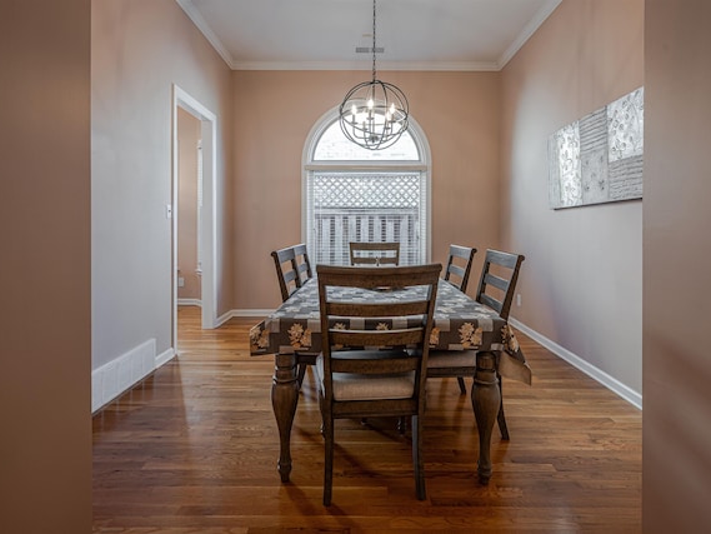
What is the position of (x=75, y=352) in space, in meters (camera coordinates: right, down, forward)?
(-0.63, 0.19, 1.02)

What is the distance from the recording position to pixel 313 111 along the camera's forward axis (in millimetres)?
5254

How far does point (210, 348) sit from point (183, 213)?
2.94m

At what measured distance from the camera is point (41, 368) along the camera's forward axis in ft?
2.96

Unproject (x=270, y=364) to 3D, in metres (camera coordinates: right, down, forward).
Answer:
(-0.65, 0.74, 3.45)

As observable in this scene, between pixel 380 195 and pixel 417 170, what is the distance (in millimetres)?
531

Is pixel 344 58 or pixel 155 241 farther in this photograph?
pixel 344 58

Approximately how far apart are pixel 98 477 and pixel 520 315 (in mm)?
3911

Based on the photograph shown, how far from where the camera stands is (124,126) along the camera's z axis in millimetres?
2879

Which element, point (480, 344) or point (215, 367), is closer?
point (480, 344)

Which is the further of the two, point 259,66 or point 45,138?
point 259,66

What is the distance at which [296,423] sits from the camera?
95.3 inches

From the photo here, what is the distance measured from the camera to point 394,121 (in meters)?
3.54

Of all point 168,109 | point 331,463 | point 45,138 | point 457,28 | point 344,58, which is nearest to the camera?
point 45,138

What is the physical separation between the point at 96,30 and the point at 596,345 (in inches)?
145

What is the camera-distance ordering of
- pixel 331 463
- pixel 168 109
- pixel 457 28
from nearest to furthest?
pixel 331 463 < pixel 168 109 < pixel 457 28

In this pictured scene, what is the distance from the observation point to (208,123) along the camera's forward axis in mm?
4629

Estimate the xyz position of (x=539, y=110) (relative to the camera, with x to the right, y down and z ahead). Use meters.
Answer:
(1.68, -1.43, 4.09)

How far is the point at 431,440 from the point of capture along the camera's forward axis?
2.19 metres

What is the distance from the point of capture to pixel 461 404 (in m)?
2.64

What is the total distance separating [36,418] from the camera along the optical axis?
2.92ft

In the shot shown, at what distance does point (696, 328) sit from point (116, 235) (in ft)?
9.41

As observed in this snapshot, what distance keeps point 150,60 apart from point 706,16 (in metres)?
3.31
